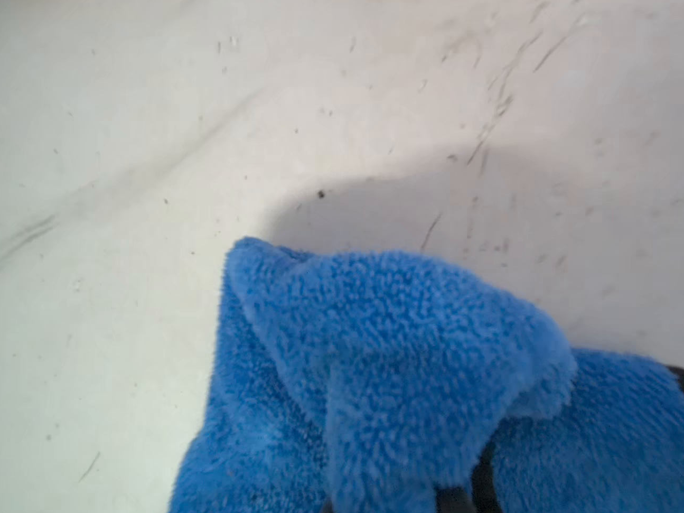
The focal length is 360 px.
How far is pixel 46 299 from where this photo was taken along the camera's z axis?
165 mm

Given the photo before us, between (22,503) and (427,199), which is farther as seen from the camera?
(22,503)

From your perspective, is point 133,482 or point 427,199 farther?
point 133,482

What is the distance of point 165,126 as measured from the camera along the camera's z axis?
5.92 inches

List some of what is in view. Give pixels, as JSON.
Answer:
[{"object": "cloth", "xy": [387, 364]}]

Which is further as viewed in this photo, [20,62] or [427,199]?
[20,62]

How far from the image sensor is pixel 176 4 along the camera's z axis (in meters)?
0.153

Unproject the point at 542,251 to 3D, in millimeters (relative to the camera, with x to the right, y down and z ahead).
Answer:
(64, -1, 105)

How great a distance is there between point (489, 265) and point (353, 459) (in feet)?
0.232

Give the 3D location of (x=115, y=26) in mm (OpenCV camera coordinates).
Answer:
(-90, -87, 161)

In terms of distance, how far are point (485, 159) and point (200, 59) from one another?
113mm

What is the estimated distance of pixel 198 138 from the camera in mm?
145

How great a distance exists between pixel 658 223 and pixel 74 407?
220 mm

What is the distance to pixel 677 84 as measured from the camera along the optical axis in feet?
0.315

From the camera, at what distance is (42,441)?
0.162m

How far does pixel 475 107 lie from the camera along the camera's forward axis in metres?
0.114

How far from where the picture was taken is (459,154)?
4.53 inches

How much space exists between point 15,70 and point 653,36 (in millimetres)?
247
